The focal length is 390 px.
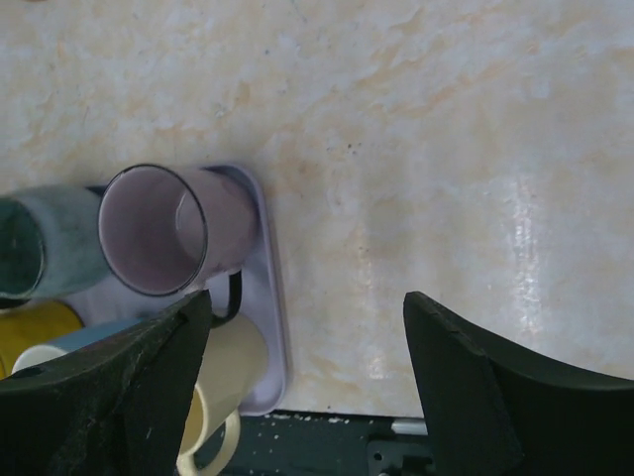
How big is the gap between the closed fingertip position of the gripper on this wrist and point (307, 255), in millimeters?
174

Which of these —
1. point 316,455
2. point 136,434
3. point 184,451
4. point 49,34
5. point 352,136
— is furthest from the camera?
point 49,34

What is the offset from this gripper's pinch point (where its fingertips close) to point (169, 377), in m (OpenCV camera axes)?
(-0.036, 0.016, -0.046)

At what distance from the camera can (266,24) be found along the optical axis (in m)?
0.306

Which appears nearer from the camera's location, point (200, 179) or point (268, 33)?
point (200, 179)

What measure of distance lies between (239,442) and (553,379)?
0.356 metres

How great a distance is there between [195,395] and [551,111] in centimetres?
30.4

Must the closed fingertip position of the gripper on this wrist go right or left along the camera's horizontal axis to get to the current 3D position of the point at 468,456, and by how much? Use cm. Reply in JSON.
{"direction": "right", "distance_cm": 3.8}

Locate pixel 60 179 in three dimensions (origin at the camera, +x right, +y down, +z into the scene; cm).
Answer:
(-25.8, -6.2, 38.7)

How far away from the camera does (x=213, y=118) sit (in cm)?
33.0

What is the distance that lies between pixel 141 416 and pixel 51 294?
11.17 inches

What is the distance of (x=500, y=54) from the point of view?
0.863 ft

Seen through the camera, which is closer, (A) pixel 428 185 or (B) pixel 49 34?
(A) pixel 428 185

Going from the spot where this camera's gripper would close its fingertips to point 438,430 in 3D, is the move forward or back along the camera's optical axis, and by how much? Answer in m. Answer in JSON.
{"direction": "back", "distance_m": 0.043}

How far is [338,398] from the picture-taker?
33.1 centimetres

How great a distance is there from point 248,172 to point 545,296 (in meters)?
0.244

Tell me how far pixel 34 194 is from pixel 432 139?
307 millimetres

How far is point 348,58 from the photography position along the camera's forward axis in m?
0.292

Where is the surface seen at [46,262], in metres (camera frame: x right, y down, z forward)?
(-0.203, 0.016, 0.288)

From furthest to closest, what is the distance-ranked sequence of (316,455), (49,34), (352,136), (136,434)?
(49,34)
(316,455)
(352,136)
(136,434)

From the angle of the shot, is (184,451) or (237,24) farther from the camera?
(237,24)

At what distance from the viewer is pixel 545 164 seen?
265mm

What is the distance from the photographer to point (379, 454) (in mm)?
319

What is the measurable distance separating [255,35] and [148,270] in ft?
0.665

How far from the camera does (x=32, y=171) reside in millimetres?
396

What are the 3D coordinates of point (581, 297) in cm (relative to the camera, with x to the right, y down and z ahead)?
(18.5, 3.9, 26.9)

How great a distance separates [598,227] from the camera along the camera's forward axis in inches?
10.25
